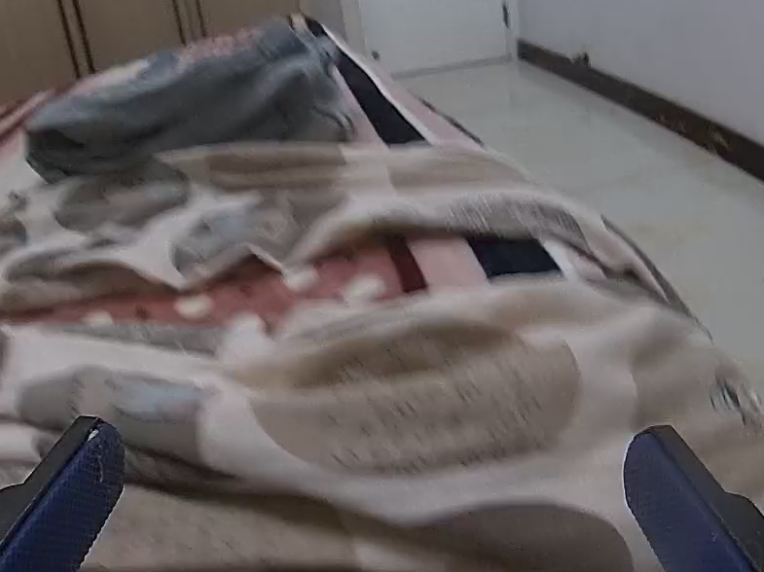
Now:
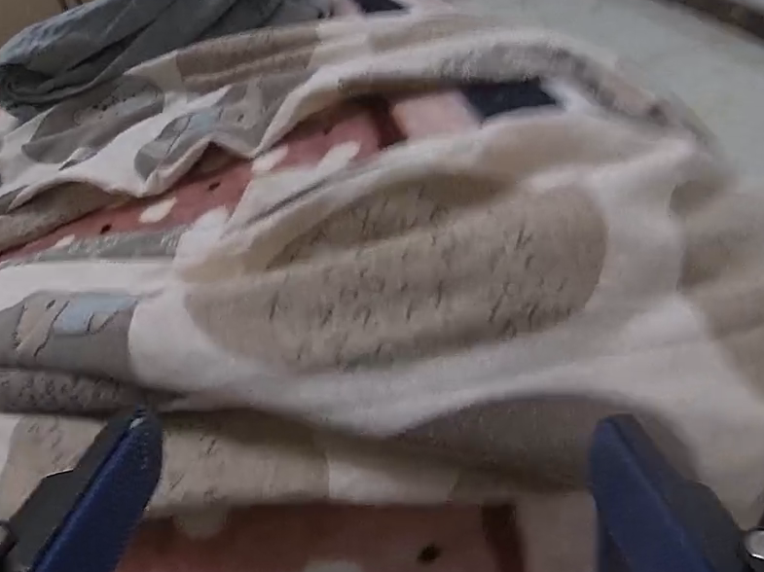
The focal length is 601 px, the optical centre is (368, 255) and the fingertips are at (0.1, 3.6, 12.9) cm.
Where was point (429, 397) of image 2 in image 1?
[442, 499]
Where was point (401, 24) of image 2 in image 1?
[419, 161]
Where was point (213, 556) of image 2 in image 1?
out of view
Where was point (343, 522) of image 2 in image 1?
out of view
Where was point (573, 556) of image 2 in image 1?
out of view
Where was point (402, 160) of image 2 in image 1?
[429, 311]
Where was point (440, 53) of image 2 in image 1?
[455, 202]
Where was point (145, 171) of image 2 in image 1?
[181, 265]
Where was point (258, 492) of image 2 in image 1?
[300, 561]
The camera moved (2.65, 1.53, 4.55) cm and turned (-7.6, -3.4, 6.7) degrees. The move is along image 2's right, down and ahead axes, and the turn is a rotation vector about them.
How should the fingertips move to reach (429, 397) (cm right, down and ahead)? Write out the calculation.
Match in image 1: (442, 499)
Lens distortion: too large to triangulate
Depth by eye ≈ 13.6 cm
Right of the camera = (x − centre x) × depth ÷ focal length = (429 − 368) × 13.6 ÷ 601 = 1.4 cm
Down from the camera = (y − centre y) × depth ÷ focal length = (397 − 255) × 13.6 ÷ 601 = 3.2 cm
Offset = (right, down, depth) − fingertips = (1.4, 3.2, 13.6) − (0.1, 3.6, 12.9) = (1.3, -0.4, 0.7) cm
Is that point where the fingertips would close? maybe
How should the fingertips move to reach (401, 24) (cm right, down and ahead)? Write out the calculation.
Match in image 1: (419, 161)
Lens distortion: too large to triangulate
Depth by eye ≈ 31.8 cm
Right of the camera ≈ 1.8 cm
Down from the camera ≈ -12.9 cm
Offset = (right, down, depth) − fingertips = (1.8, -12.9, 31.8) − (0.1, 3.6, 12.9) = (1.7, -16.5, 18.9) cm
Is that point where the fingertips would close? no
